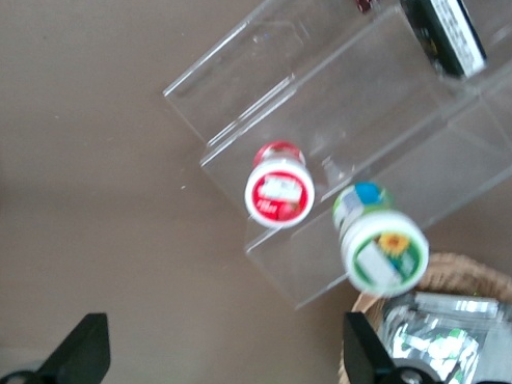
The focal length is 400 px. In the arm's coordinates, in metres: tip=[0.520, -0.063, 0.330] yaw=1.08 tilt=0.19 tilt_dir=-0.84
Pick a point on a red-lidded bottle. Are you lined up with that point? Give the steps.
Red-lidded bottle: at (278, 189)
Spot straight below the gripper: (255, 180)
Offset right in the image ≈ 0.019 m
Offset up in the image ≈ -0.007 m
Image right, in the arm's axes = (cos(yaw), sin(yaw)) = (cos(1.08), sin(1.08)) = (0.471, 0.882)
Image up, in the arm's axes = (-sin(yaw), cos(yaw)) = (-0.882, 0.471)
Move = offset right · image right + offset up · image up = 0.019 · (0.471, 0.882) + (-0.007) · (-0.882, 0.471) = (0.015, 0.013) m
Goal = tip + move = (0.520, -0.063) + (0.015, 0.013) = (0.535, -0.050) m
Length of the move = √(0.015² + 0.013²) = 0.01985 m
Lined up (within 0.02 m)? 0.01985 < 0.02, so yes
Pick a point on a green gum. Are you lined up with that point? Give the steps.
Green gum: at (383, 245)
Spot straight below the gripper: (255, 180)
Offset right in the image ≈ 0.087 m
Offset up in the image ≈ -0.024 m
Image right, in the arm's axes = (cos(yaw), sin(yaw)) = (cos(1.08), sin(1.08)) = (0.471, 0.882)
Image up, in the arm's axes = (-sin(yaw), cos(yaw)) = (-0.882, 0.471)
Move = offset right · image right + offset up · image up = 0.087 · (0.471, 0.882) + (-0.024) · (-0.882, 0.471) = (0.062, 0.065) m
Goal = tip + move = (0.520, -0.063) + (0.062, 0.065) = (0.582, 0.002) m
Length of the move = √(0.062² + 0.065²) = 0.090 m
Lined up (within 0.02 m)? 0.090 ≥ 0.02, so no
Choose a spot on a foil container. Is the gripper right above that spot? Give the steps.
Foil container: at (456, 338)
Spot straight below the gripper: (255, 180)
Offset right in the image ≈ 0.231 m
Offset up in the image ≈ -0.236 m
Image right, in the arm's axes = (cos(yaw), sin(yaw)) = (cos(1.08), sin(1.08)) = (0.471, 0.882)
Image up, in the arm's axes = (-sin(yaw), cos(yaw)) = (-0.882, 0.471)
Move = offset right · image right + offset up · image up = 0.231 · (0.471, 0.882) + (-0.236) · (-0.882, 0.471) = (0.317, 0.093) m
Goal = tip + move = (0.520, -0.063) + (0.317, 0.093) = (0.837, 0.030) m
Length of the move = √(0.317² + 0.093²) = 0.330 m
Lined up (within 0.02 m)? 0.330 ≥ 0.02, so no
